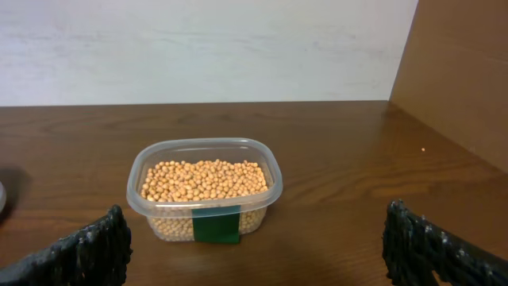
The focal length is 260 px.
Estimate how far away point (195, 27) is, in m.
0.52
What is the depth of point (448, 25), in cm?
52.2
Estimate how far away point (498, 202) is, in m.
0.36
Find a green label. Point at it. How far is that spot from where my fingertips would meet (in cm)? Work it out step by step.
Where the fingertips would meet: at (251, 236), depth ≈ 9.5 cm
Green label: at (216, 227), depth ≈ 25.9 cm
Ahead = object depth - fingertip depth = 25.9 - 9.5 = 16.4 cm
Right of the fingertips ≈ -3.5 cm
Down from the fingertips ≈ 5.2 cm
Straight-line distance = √(ahead² + right² + down²) = √(16.4² + (-3.5)² + 5.2²) = 17.6 cm
